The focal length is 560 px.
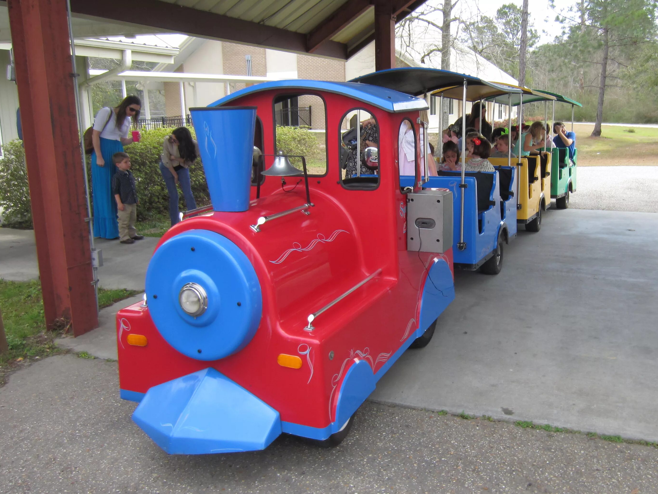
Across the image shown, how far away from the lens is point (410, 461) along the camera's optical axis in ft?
9.92

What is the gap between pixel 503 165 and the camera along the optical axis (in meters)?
7.25

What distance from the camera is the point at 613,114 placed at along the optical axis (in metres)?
44.6

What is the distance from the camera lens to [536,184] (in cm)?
832

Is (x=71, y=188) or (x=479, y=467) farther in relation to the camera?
(x=71, y=188)

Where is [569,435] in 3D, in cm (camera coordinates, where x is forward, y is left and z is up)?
(325, -140, -110)

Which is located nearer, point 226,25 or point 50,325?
point 50,325

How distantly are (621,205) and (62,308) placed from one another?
10318 mm

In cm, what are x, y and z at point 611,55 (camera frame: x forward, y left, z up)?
(4561, -2313, 1569)

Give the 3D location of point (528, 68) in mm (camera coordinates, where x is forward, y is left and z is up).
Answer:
(34319, -12289, 11009)

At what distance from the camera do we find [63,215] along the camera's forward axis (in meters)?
4.43

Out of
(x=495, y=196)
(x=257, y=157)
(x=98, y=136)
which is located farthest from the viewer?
(x=98, y=136)

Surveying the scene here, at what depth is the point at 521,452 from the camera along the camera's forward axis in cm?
309

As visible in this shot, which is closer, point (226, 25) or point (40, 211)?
point (40, 211)

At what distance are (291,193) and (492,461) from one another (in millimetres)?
2008

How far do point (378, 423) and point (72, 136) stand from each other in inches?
127

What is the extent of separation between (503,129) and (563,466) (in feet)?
25.1

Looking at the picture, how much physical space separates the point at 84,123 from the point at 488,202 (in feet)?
30.9

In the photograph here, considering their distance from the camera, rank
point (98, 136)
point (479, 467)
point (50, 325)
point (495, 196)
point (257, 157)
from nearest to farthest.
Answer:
point (479, 467), point (257, 157), point (50, 325), point (495, 196), point (98, 136)

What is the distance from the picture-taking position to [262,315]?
2835mm

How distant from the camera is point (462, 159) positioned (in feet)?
17.3

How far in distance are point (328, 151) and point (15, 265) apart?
15.8 ft

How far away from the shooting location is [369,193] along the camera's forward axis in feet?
12.0
